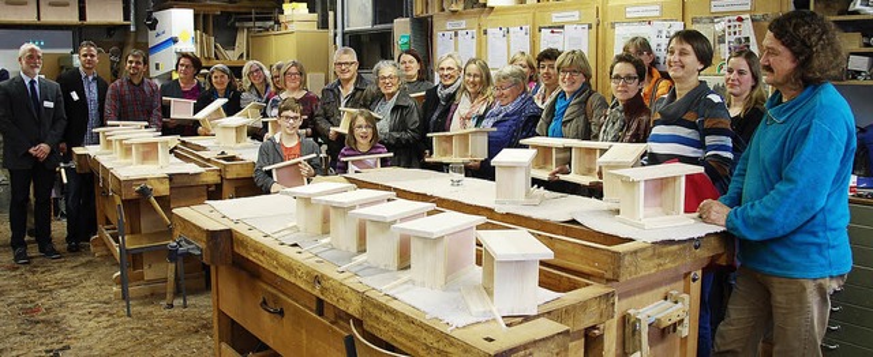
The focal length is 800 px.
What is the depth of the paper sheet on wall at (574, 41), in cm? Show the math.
Opposite edges: (587, 24), (587, 55)
Real size ~ 21.8 cm
Size in pixels = 55 - 24 = 31 px
Distance from the camera = focal length * real size / size in pixels = 800 * 21.8 / 31 = 562.6 cm
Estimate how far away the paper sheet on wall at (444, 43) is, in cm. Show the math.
Opposite edges: (441, 31), (441, 57)
Real size ~ 23.2 cm
Size in pixels = 57 - 31 = 26 px
Distance from the camera = focal length * real size / size in pixels = 800 * 23.2 / 26 = 713.8 cm
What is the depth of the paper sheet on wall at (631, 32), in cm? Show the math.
Opposite edges: (612, 37), (652, 37)
Real size ~ 25.1 cm
Size in pixels = 652 - 612 = 40 px
Distance from the camera = focal length * real size / size in pixels = 800 * 25.1 / 40 = 502.0 cm
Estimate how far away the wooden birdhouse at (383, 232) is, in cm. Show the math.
Opposite edges: (351, 211), (431, 211)
Real size ~ 21.6 cm
Size in pixels = 431 - 351 = 80 px
Distance from the camera = focal length * real size / size in pixels = 800 * 21.6 / 80 = 216.0 cm
